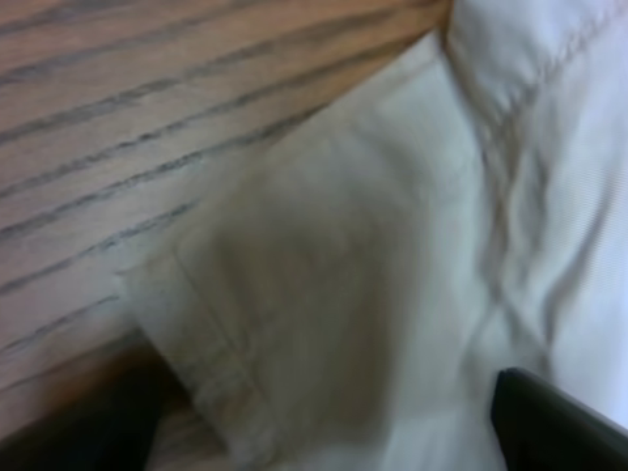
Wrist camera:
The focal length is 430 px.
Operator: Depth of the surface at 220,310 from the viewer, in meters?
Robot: Looks like 0.102 m.
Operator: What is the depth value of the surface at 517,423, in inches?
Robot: Looks like 3.3 in.
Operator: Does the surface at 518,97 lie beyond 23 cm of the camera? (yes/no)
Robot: No.
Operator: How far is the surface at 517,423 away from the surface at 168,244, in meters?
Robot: Around 0.084 m.
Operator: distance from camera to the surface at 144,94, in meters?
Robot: Around 0.098 m.
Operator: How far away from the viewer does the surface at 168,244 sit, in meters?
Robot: Depth: 0.100 m.
